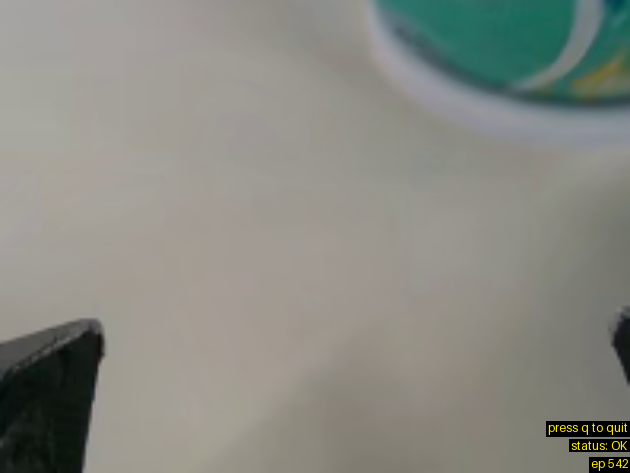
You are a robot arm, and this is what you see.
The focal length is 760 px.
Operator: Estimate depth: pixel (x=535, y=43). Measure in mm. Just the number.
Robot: 204
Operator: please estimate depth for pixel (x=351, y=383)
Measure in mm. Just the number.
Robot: 184
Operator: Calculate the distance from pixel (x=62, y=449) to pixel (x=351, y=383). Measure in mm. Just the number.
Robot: 108
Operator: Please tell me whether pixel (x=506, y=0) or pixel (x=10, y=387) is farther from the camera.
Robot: pixel (x=506, y=0)
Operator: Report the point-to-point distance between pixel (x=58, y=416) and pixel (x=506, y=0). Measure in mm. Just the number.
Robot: 157
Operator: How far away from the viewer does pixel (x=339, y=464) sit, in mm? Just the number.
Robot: 166
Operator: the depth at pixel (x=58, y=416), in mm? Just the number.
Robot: 83
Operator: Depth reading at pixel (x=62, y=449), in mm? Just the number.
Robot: 84
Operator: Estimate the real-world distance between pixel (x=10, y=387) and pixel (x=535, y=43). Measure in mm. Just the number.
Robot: 173
